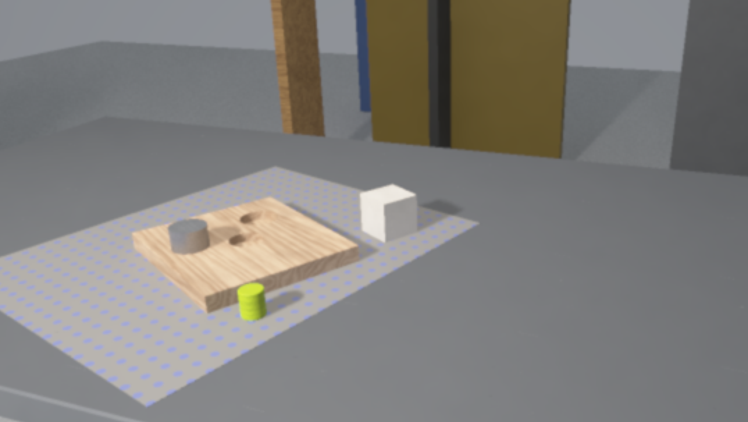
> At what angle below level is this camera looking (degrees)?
22 deg
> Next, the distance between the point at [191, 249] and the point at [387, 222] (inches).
7.6 inches
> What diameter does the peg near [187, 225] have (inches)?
1.4 inches
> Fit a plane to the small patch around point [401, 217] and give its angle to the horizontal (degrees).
90 deg
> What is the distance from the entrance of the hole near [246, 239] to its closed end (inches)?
0.4 inches
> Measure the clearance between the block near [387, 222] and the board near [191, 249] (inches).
1.8 inches
